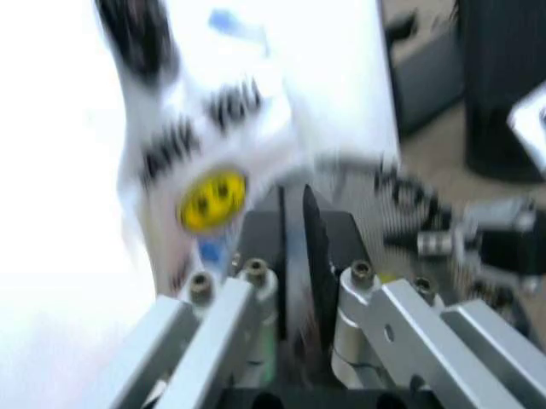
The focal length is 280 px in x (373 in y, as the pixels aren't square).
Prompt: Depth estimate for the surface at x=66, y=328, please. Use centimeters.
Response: 37.8 cm.

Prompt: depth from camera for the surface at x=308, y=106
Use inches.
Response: Approximately 21.4 in.

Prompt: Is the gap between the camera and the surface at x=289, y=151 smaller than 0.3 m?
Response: no

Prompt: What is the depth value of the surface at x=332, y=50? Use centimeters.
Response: Maybe 55.1 cm.

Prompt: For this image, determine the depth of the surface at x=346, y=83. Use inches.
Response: It's roughly 23.3 in from the lens.

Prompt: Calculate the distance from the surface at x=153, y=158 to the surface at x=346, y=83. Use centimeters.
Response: ~41.0 cm

